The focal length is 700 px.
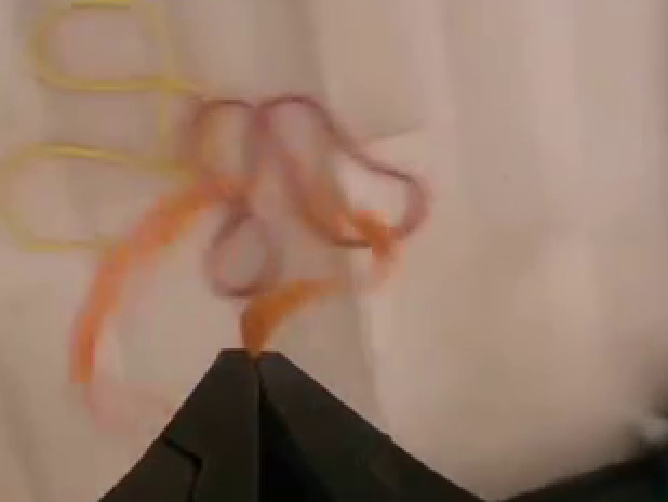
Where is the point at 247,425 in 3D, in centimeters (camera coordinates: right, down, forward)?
(-1.0, 2.0, 7.9)

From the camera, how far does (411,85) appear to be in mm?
253

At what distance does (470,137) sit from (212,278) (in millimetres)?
105

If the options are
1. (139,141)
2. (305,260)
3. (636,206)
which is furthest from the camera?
(636,206)

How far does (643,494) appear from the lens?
1.027 feet

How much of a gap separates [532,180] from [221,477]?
0.233m

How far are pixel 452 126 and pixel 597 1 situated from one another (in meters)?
0.067

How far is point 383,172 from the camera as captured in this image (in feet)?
0.845

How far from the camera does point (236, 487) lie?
6.4 centimetres

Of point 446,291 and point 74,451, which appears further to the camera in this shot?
point 446,291

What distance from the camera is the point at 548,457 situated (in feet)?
1.032

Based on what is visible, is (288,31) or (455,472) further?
(455,472)

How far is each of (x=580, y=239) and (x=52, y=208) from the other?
0.198m

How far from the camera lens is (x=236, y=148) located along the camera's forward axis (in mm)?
237

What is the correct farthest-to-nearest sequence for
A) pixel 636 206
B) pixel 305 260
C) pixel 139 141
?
pixel 636 206, pixel 305 260, pixel 139 141

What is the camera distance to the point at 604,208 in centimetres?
29.2

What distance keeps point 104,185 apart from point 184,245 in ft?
0.114

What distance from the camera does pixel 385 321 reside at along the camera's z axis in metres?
0.273

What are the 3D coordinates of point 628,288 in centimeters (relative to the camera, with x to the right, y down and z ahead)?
(11.4, 1.5, 30.5)

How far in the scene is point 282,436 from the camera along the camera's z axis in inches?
3.27

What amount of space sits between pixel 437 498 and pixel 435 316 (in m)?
0.215

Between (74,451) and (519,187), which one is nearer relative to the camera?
(74,451)

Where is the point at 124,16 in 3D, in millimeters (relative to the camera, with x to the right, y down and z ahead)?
(-66, -75, 214)
